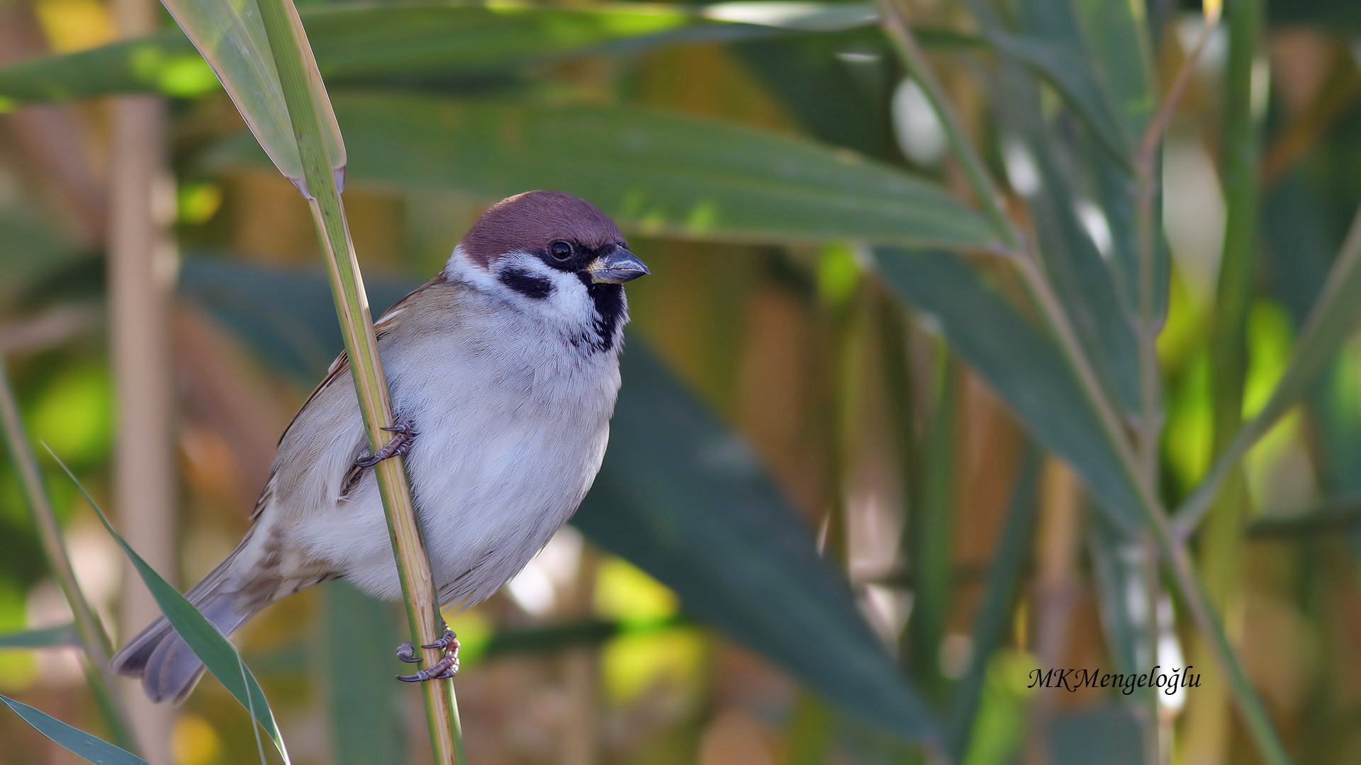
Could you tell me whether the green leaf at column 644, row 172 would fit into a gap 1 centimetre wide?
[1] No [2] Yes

1

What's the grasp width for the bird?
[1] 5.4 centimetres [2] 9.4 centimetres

1

